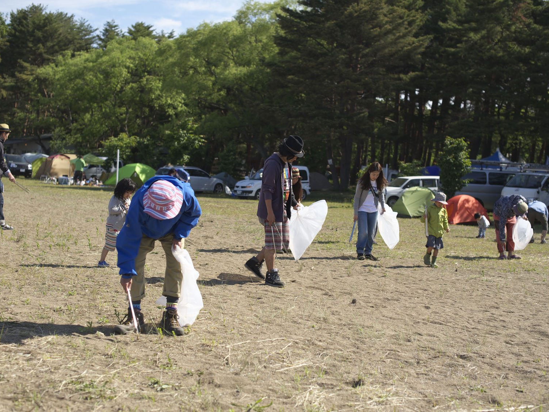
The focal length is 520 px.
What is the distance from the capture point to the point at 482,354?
434cm

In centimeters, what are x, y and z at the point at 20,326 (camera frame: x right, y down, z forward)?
(-214, 101, 435)

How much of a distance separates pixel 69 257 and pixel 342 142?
83.5 feet

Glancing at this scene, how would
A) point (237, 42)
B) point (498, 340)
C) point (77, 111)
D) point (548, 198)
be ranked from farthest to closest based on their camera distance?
point (77, 111) → point (237, 42) → point (548, 198) → point (498, 340)

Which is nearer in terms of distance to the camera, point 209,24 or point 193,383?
point 193,383

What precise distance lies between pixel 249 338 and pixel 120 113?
3931 centimetres

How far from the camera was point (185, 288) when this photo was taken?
14.4ft

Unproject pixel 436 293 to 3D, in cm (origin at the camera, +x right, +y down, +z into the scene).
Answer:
(208, 112, 665)

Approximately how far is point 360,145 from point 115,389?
33.4 meters

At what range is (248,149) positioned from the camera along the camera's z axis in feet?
143

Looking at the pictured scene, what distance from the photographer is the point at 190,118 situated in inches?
1336

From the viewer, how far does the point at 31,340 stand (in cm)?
398

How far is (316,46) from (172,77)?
38.0 ft

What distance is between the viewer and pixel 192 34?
35799 mm

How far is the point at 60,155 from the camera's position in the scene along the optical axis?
3548 cm

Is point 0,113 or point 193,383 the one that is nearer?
point 193,383

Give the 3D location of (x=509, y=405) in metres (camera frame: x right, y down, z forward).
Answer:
(1.54, 1.31, 3.40)

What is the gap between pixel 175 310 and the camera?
4450 mm

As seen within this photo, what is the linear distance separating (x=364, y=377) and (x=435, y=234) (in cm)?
506

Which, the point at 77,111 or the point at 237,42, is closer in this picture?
the point at 237,42

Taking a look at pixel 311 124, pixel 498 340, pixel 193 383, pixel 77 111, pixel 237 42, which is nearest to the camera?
pixel 193 383

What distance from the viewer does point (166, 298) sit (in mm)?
4504

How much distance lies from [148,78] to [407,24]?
20426 millimetres
